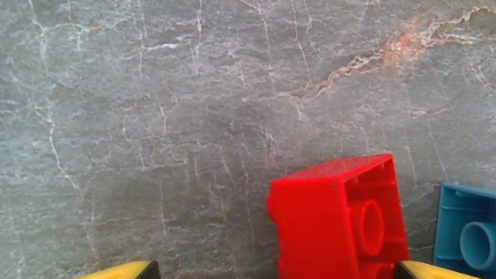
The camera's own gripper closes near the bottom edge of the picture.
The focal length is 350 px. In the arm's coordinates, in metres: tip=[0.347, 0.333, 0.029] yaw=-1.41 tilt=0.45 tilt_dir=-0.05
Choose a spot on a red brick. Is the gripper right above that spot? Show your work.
Red brick: pixel (342, 247)
Going straight down, the gripper lands at: (276, 277)
Error right in the picture ≈ 0.011 m
Error up in the picture ≈ 0.015 m
Picture right, in the arm's axes = (cos(yaw), sin(yaw)) = (cos(-1.41), sin(-1.41)) = (0.160, -0.987)
Picture up, in the arm's axes = (-sin(yaw), cos(yaw)) = (0.987, 0.160)
Move = error right * picture right + error up * picture up = 0.011 * (0.160, -0.987) + 0.015 * (0.987, 0.160) = (0.017, -0.008) m
Target = tip + move = (0.347, 0.333) + (0.017, -0.008) = (0.364, 0.325) m
Length of the move = sqrt(0.017^2 + (-0.008)^2) = 0.019 m
Lined up (within 0.02 m)? 0.019 < 0.02, so yes
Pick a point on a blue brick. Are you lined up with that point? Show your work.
Blue brick: pixel (483, 238)
Going straight down, the gripper lands at: (276, 277)
Error right in the picture ≈ 0.057 m
Error up in the picture ≈ 0.010 m
Picture right, in the arm's axes = (cos(yaw), sin(yaw)) = (cos(-1.41), sin(-1.41)) = (0.160, -0.987)
Picture up, in the arm's axes = (-sin(yaw), cos(yaw)) = (0.987, 0.160)
Move = error right * picture right + error up * picture up = 0.057 * (0.160, -0.987) + 0.010 * (0.987, 0.160) = (0.019, -0.055) m
Target = tip + move = (0.347, 0.333) + (0.019, -0.055) = (0.366, 0.278) m
Length of the move = sqrt(0.019^2 + (-0.055)^2) = 0.058 m
Lined up (within 0.02 m)? 0.058 >= 0.02, so no
